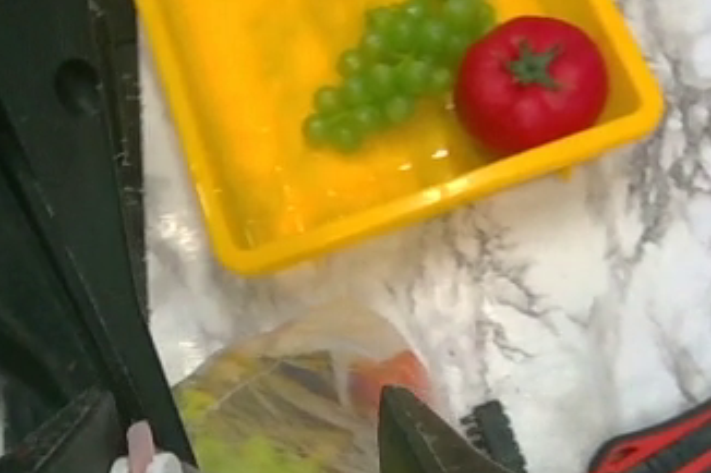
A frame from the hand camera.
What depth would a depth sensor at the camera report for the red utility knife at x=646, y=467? about 435 mm
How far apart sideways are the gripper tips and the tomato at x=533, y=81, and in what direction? 141 mm right
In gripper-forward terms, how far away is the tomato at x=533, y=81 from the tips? about 291 mm
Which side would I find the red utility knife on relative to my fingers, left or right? right
